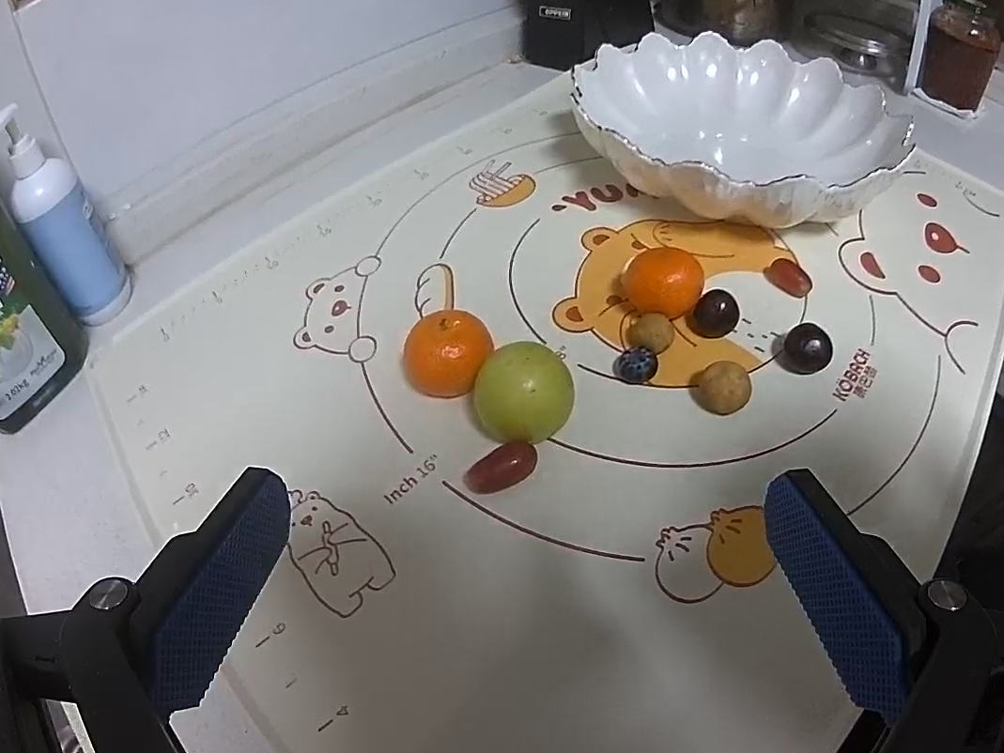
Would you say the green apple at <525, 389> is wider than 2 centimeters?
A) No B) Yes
B
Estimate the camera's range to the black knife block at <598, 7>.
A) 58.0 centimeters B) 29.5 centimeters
A
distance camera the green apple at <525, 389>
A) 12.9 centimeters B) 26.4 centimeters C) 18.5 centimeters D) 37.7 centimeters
B
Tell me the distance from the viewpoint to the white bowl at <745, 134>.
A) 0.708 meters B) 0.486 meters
B
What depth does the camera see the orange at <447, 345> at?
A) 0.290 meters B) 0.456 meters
A
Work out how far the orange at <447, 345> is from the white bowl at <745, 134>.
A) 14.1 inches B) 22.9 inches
A
